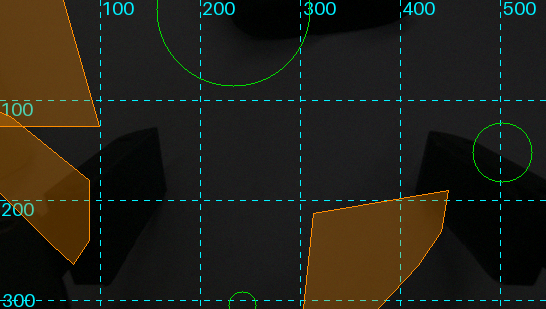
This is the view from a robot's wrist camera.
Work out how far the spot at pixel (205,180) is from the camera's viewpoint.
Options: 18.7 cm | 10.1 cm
10.1 cm
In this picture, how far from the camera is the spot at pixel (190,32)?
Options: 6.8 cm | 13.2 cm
13.2 cm
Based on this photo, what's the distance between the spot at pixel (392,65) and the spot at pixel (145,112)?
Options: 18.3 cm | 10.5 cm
10.5 cm
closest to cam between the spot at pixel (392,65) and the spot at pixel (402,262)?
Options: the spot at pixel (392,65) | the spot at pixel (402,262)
the spot at pixel (402,262)
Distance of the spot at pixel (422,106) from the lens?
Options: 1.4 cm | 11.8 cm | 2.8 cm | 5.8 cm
11.8 cm
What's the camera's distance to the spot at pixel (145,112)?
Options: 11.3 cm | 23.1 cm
11.3 cm
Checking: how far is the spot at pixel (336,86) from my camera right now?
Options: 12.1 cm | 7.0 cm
12.1 cm
